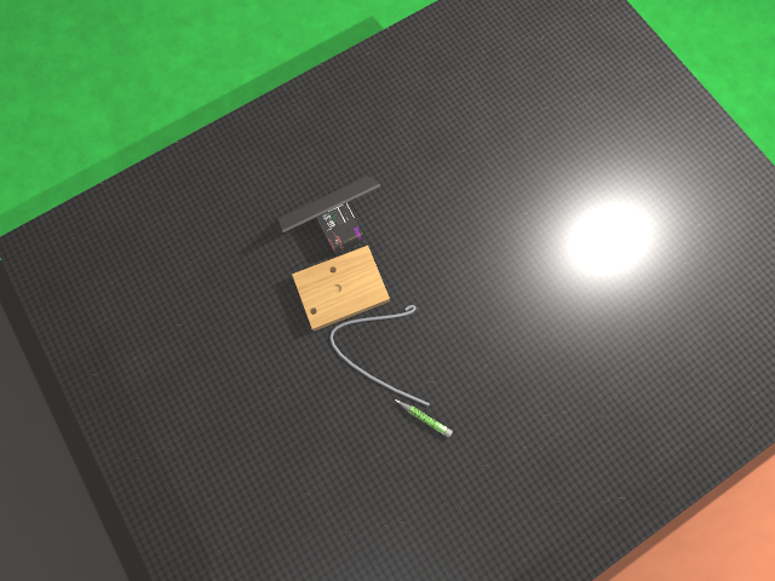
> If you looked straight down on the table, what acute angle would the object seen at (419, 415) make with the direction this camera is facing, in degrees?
59 deg
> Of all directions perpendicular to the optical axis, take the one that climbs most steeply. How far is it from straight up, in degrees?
77 deg
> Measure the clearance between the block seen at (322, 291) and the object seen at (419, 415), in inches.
5.9 inches
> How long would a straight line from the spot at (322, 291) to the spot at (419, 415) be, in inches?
9.8 inches
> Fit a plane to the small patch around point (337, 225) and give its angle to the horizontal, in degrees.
0 deg
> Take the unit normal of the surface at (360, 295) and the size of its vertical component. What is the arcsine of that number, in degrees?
90 deg
